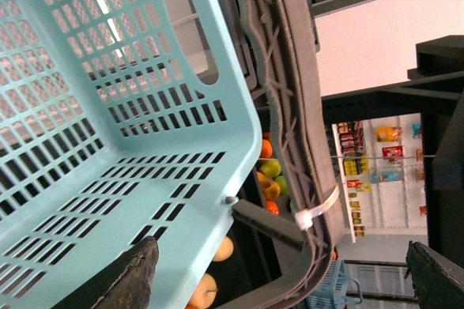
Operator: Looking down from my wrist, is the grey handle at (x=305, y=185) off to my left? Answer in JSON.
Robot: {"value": false}
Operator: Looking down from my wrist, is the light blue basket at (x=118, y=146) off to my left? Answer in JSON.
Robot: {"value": true}
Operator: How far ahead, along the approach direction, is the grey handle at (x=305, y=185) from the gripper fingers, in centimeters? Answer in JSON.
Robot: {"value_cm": 4.8}
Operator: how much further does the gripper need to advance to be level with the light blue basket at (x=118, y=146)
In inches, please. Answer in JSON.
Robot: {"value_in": 11.4}
